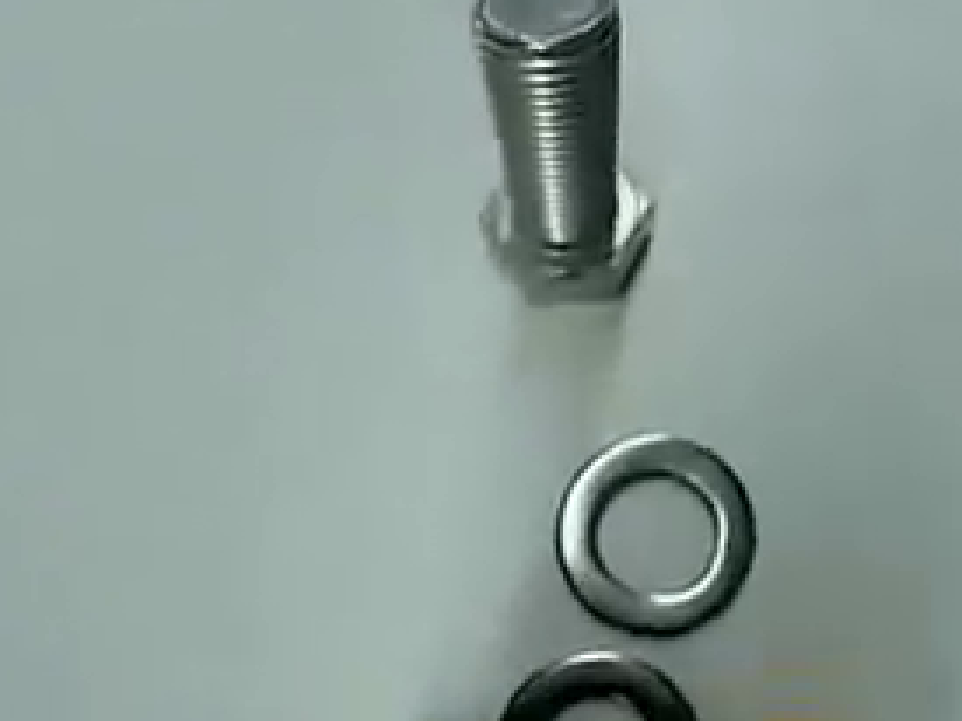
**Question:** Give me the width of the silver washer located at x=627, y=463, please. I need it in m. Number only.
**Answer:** 0.036

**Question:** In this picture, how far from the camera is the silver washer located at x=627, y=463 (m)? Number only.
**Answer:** 0.136

